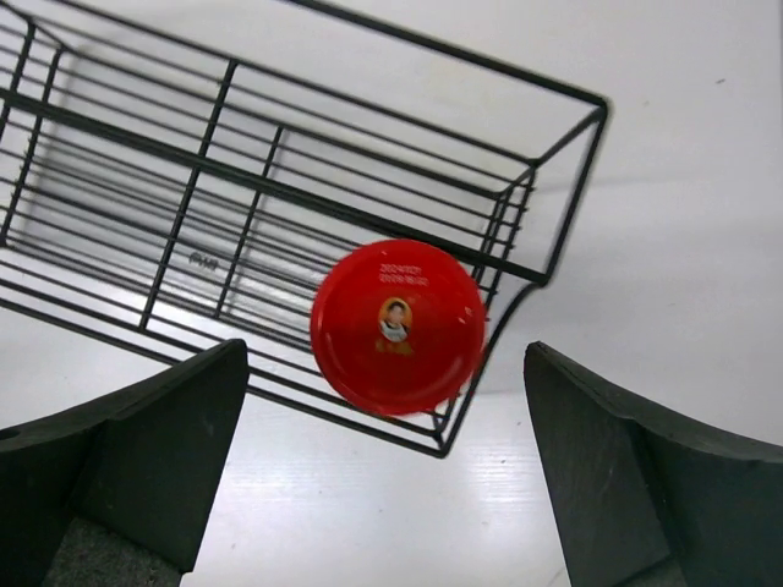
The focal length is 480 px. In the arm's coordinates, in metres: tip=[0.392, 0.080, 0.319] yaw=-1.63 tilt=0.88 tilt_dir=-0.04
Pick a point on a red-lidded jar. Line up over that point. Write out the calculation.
Red-lidded jar: pixel (397, 325)
Where the gripper would land: (388, 342)
Gap right in the picture ≈ 0.003 m
Gap up in the picture ≈ 0.006 m
Picture right, in the arm's axes = (cos(yaw), sin(yaw)) = (cos(-1.63), sin(-1.63)) = (-0.059, -0.998)
Picture up, in the arm's axes = (-sin(yaw), cos(yaw)) = (0.998, -0.059)
Move = gap right · picture right + gap up · picture up = 0.003 · (-0.059, -0.998) + 0.006 · (0.998, -0.059) = (0.006, -0.003) m
Goal = tip + move = (0.392, 0.080) + (0.006, -0.003) = (0.398, 0.077) m
Length of the move = √(0.006² + (-0.003)²) = 0.007 m
Already lined up (within 0.02 m)? 0.007 < 0.02, so yes
